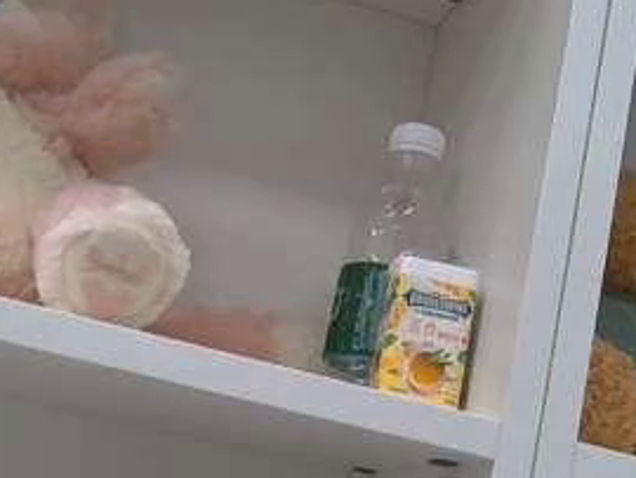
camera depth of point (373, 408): 15.6 inches
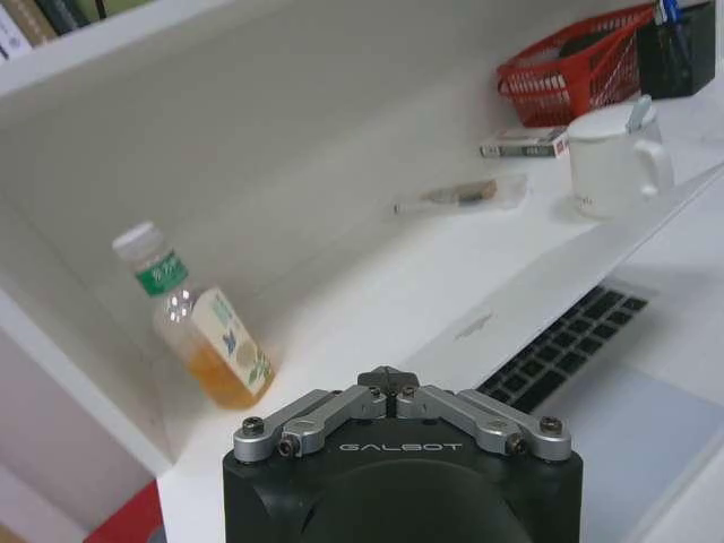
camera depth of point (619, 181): 16.5 inches
